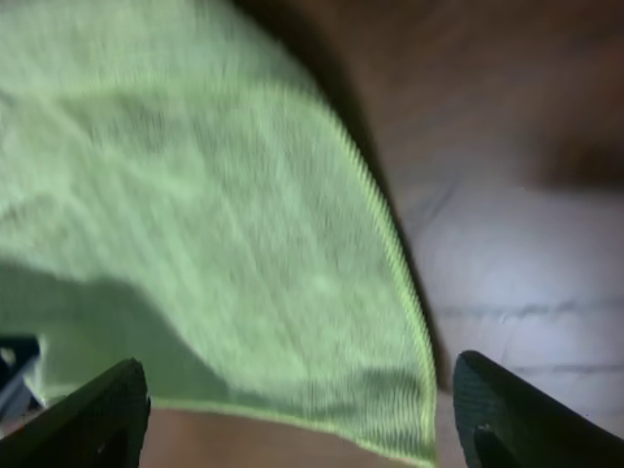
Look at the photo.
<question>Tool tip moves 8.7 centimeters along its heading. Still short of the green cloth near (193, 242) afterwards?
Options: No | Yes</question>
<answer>Yes</answer>
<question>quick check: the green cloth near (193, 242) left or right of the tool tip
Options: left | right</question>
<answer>left</answer>
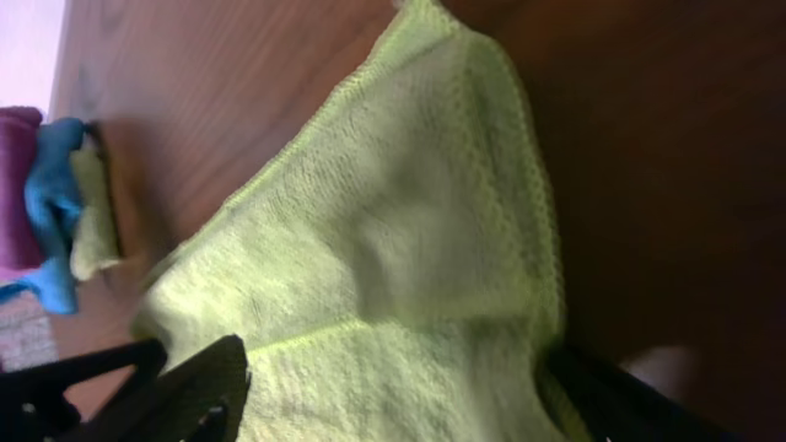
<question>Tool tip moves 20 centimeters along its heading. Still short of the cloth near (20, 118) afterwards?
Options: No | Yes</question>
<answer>Yes</answer>
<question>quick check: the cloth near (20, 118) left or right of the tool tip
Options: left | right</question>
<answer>left</answer>
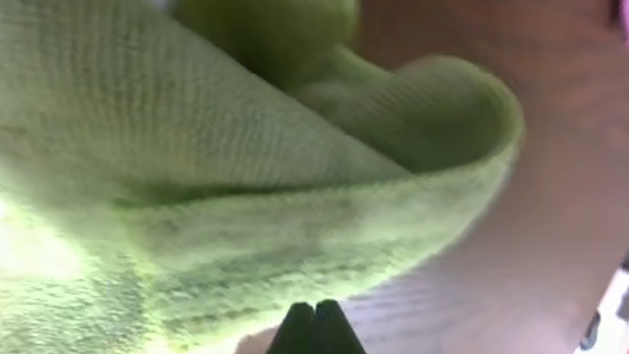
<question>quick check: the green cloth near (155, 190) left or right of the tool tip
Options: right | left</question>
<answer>left</answer>
